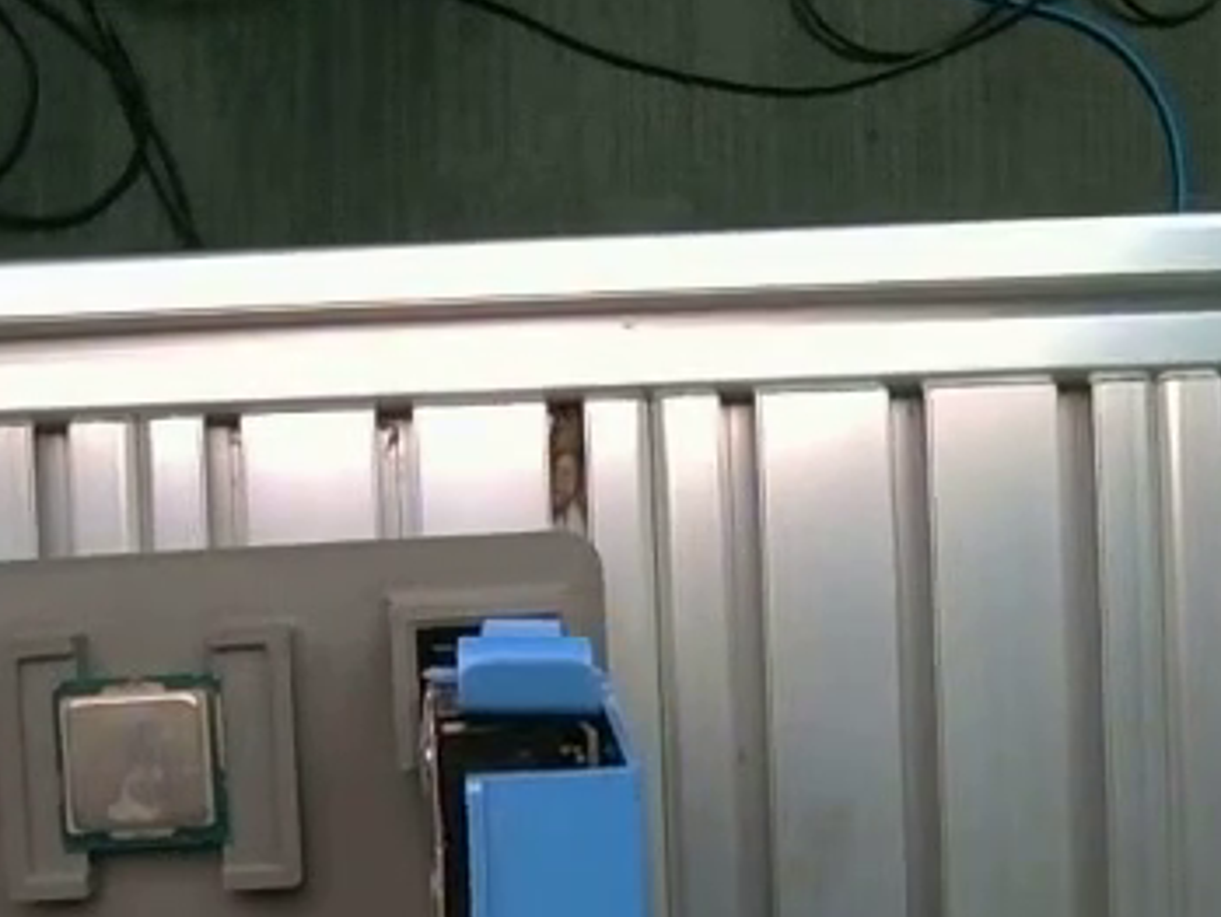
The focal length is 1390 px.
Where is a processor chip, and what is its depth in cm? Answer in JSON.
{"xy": [141, 775], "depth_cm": 30.3}
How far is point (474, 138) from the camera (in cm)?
115.4
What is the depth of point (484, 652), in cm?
16.0
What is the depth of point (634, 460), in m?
0.324
